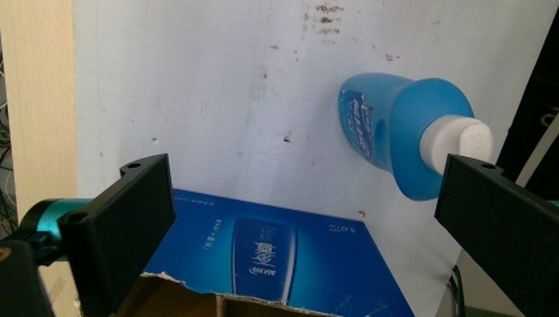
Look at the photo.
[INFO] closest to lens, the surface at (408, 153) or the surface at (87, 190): the surface at (408, 153)
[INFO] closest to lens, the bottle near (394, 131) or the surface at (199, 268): the bottle near (394, 131)
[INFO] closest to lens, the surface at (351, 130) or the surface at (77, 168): the surface at (351, 130)
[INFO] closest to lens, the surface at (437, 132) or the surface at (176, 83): the surface at (437, 132)
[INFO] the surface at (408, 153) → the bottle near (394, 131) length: 16 millimeters
